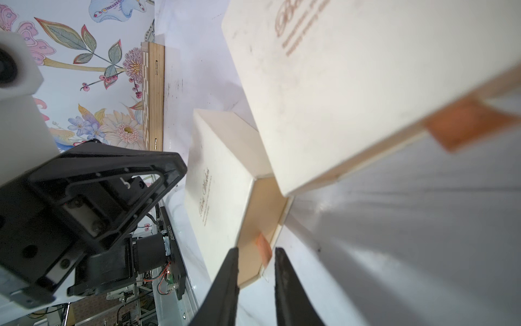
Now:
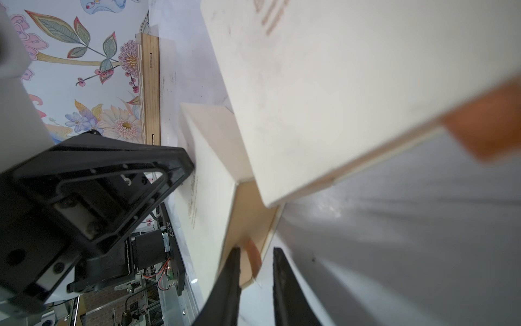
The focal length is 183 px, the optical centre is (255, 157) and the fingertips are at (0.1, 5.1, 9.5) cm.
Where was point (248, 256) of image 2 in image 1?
[259, 248]
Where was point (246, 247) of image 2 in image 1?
[256, 240]
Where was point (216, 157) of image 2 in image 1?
[234, 156]
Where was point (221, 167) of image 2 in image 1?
[238, 165]
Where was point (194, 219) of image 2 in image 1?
[206, 216]
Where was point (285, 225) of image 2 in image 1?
[292, 220]
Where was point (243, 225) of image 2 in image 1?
[255, 220]
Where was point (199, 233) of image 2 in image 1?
[211, 230]
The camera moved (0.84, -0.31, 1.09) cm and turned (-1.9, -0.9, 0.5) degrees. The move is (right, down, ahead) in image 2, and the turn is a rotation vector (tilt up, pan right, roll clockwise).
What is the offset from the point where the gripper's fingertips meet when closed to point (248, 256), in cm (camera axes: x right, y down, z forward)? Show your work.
Same point in image 1: (259, 248)
Lens distortion: small
Without the rotation = (259, 248) rotated by (1.9, 0.9, -0.5) degrees = (263, 241)
Disparity in x = 263 - 248 = 15 px
Pixels from centre = 263 - 255 = 8 px
Depth = (focal length * move right - pixels from centre * move ahead) / disparity = (183 * 0.84 - 8 * 1.09) / 15 = (153.72 - 8.72) / 15 = 145 / 15 = 9.7 cm
Right of the camera ≈ -0.3 cm
Down from the camera ≈ 4.9 cm
From the fingertips = (right, down, depth) - fingertips = (-0.3, 4.9, 9.7) - (0.1, 5.1, 9.5) = (-0.4, -0.2, 0.2) cm
Between the fingers? yes
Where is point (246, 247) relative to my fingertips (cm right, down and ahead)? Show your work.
Same point in image 1: (256, 240)
Lens distortion: small
Without the rotation = (256, 240) rotated by (1.9, 0.9, -0.5) degrees = (260, 233)
Disparity in x = 260 - 246 = 14 px
Pixels from centre = 260 - 255 = 5 px
Depth = (focal length * move right - pixels from centre * move ahead) / disparity = (183 * 0.84 - 5 * 1.09) / 14 = (153.72 - 5.45) / 14 = 148.27 / 14 = 10.6 cm
Right of the camera ≈ -0.5 cm
Down from the camera ≈ 4.8 cm
From the fingertips = (right, down, depth) - fingertips = (-0.5, 4.8, 10.6) - (0.1, 5.1, 9.5) = (-0.6, -0.3, 1.1) cm
Between the fingers? maybe
